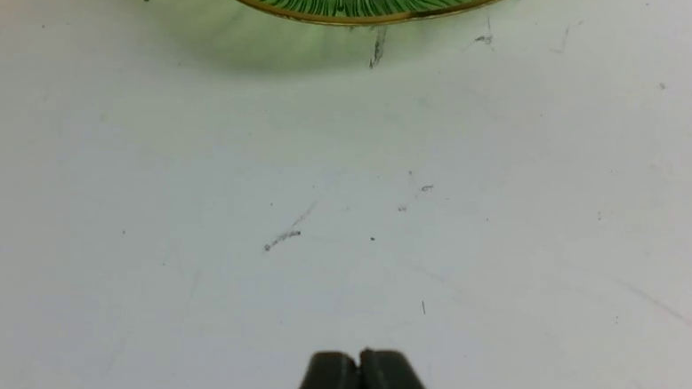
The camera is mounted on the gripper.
> How far into the scene is pixel 228,164, counting from the camera, in cm? Round it. Answer in a sentence.
It's about 35 cm away.
> How far into the scene is pixel 406,10, counting from the camera, in cm? Round it. Answer in a sentence.
It's about 34 cm away.
> How far into the scene is pixel 448,327, counting from the camera, in cm? Round it. Answer in a sentence.
It's about 31 cm away.
